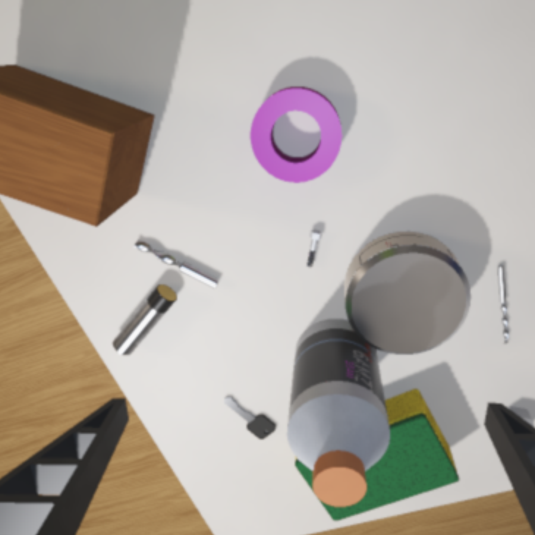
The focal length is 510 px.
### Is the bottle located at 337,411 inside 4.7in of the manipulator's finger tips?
nope

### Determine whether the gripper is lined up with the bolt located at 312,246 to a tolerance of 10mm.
nope

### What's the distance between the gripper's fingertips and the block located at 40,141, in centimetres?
The gap between the jaw tips and the block located at 40,141 is about 22.3cm.

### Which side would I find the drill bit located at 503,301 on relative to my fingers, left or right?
In the photo, the drill bit located at 503,301 is found to the right of the gripper.

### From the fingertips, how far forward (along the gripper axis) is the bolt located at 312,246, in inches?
Only counting the approach direction, the bolt located at 312,246 is forward of the fingertip plane by 9.0in.

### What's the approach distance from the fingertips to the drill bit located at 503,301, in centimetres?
To be level with the drill bit located at 503,301, the gripper must still advance 22.6cm.

